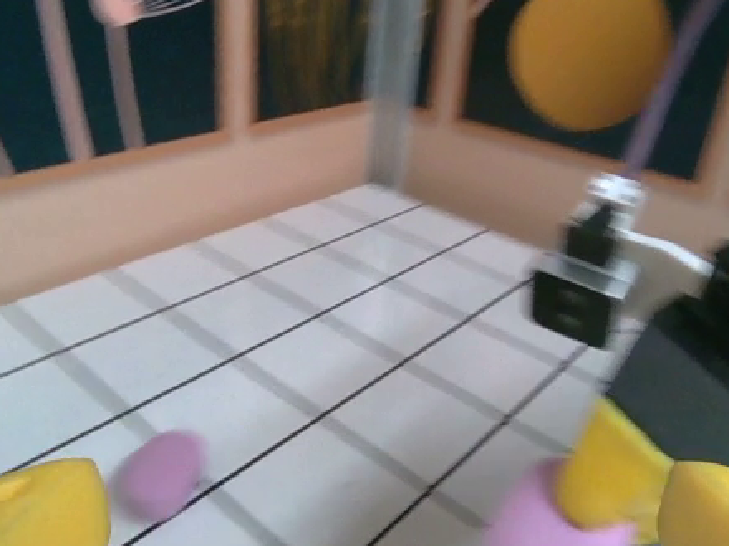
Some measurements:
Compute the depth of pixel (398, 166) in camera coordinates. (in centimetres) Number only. 93.7
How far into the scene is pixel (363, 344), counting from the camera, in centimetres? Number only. 57.7
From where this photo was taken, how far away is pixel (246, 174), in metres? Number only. 0.772
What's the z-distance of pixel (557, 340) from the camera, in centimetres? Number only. 60.6
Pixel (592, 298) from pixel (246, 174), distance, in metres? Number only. 0.565
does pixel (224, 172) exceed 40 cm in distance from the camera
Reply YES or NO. YES
